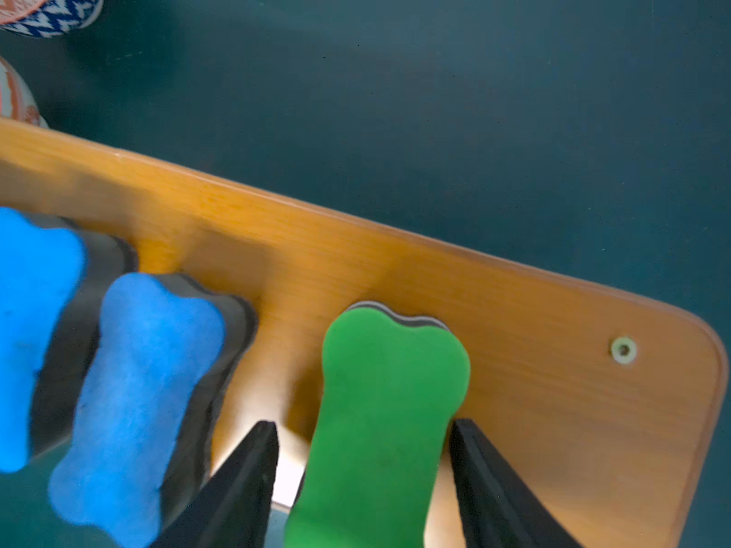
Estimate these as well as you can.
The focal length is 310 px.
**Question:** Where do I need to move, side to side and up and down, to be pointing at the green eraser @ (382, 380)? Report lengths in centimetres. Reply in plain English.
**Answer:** To point right at the green eraser, I need to shift 0.3 centimetres right and 2.8 centimetres up.

